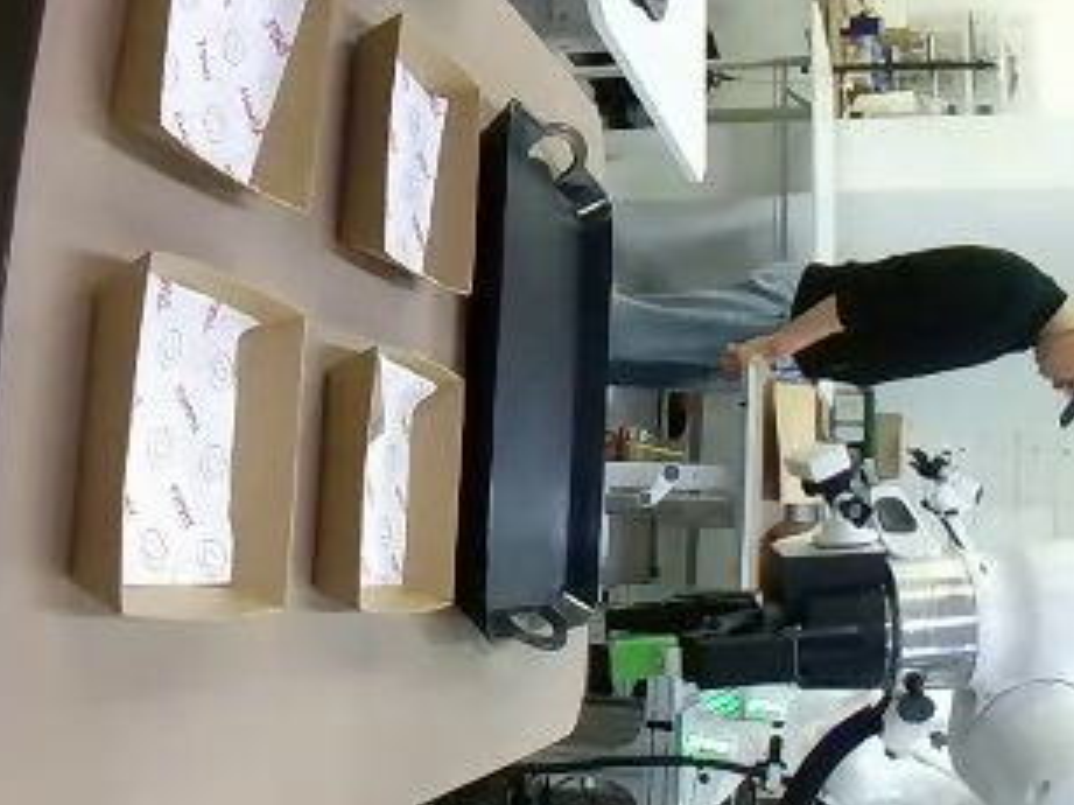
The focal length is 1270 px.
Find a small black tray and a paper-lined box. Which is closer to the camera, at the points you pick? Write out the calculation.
Small black tray: at (561, 225), depth ~ 106.2 cm
Paper-lined box: at (187, 470), depth ~ 55.7 cm
Compare the depths: 55.7 < 106.2
Closer: paper-lined box
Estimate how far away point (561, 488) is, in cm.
107.8
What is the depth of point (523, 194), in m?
0.969
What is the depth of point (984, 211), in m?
4.200
